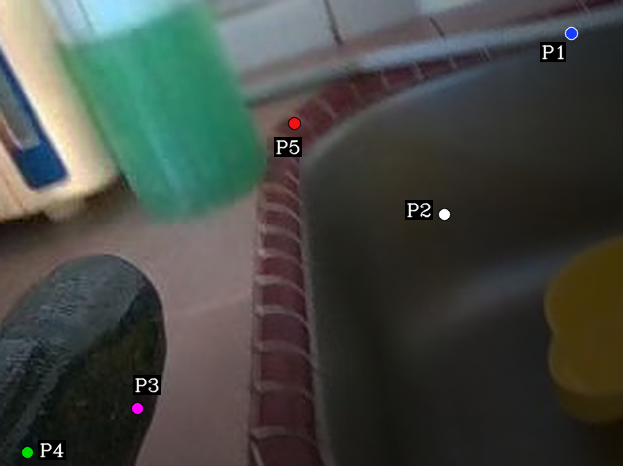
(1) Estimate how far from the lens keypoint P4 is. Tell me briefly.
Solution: 68 mm or so.
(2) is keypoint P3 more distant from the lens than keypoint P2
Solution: no
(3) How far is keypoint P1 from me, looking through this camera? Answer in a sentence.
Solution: Its depth is about 420 mm.
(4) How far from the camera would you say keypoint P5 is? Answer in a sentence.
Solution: Its depth is about 421 mm.
